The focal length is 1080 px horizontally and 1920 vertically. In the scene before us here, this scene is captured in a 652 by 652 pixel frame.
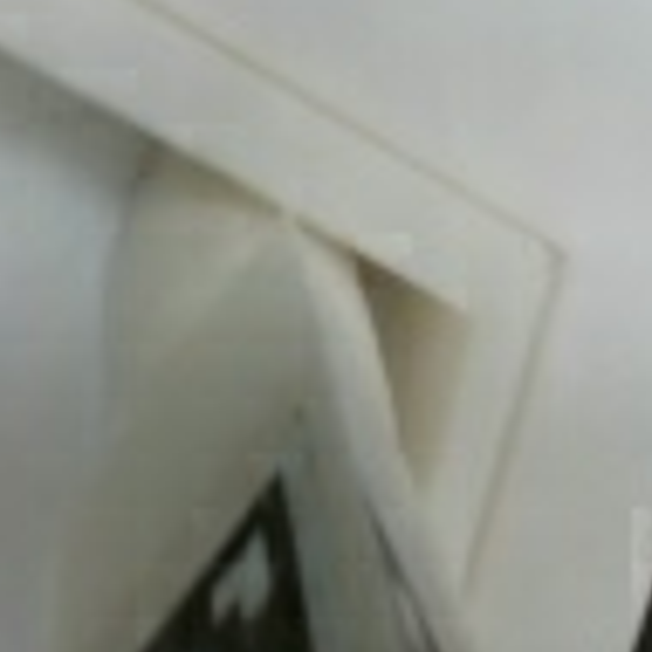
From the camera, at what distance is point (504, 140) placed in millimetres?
114

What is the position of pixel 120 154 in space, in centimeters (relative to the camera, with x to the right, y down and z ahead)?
(-2.6, -1.2, 13.7)

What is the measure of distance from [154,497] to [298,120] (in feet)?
0.09

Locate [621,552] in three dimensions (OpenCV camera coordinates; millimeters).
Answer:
(34, 14, 128)

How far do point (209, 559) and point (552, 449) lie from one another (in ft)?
0.16

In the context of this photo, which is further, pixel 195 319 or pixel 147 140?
pixel 147 140

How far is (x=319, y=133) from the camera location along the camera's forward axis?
0.362 feet

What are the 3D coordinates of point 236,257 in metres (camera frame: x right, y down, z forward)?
(-0.010, -0.004, 0.115)

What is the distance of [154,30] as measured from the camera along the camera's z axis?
105 mm

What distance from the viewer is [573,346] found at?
12.1cm

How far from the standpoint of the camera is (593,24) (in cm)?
11.2

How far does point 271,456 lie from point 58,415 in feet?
0.20

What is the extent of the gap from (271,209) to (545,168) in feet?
0.10

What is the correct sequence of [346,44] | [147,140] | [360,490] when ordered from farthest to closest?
[147,140] → [346,44] → [360,490]

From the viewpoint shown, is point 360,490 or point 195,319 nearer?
point 360,490

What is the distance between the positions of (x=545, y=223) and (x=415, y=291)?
15 millimetres

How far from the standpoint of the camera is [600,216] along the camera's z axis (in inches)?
4.62

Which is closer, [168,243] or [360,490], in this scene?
[360,490]

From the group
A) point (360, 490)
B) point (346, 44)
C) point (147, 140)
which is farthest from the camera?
point (147, 140)

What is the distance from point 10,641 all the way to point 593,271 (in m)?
0.09

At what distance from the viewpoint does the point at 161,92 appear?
10.7cm

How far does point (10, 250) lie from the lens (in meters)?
0.14

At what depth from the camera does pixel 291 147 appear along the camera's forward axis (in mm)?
110
